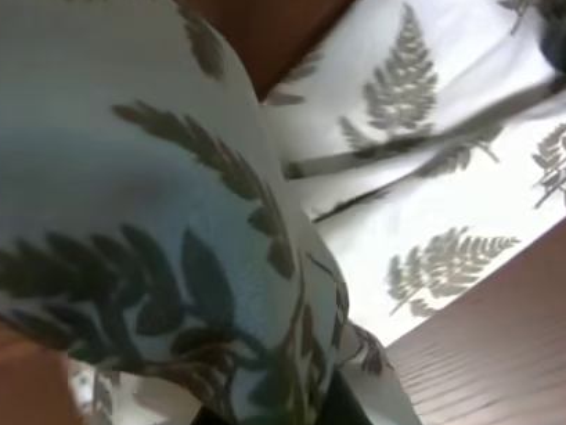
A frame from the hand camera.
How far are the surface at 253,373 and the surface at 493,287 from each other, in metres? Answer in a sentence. The surface at 253,373 and the surface at 493,287 sit about 0.241 meters from each other.
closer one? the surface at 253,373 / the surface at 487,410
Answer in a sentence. Of the surface at 253,373 and the surface at 487,410, the camera is closer to the surface at 253,373.
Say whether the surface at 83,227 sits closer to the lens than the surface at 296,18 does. yes
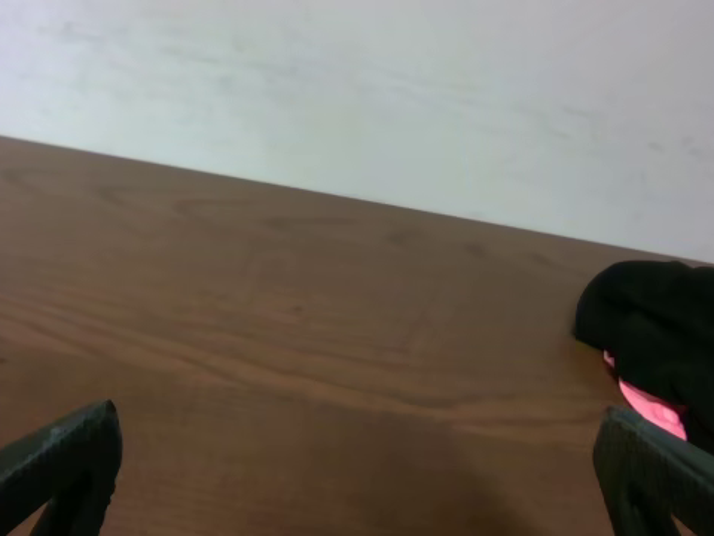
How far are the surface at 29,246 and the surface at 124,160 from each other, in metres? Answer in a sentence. The surface at 29,246 and the surface at 124,160 sit about 0.231 meters from each other.
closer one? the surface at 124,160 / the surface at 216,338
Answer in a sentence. Of the surface at 124,160 and the surface at 216,338, the camera is closer to the surface at 216,338.
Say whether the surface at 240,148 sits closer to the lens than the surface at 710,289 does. no
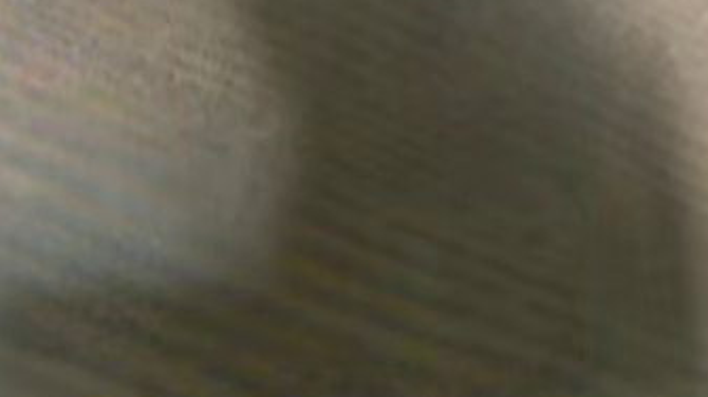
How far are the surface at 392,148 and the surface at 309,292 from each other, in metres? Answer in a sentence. The surface at 392,148 and the surface at 309,292 sit about 0.032 meters from each other.
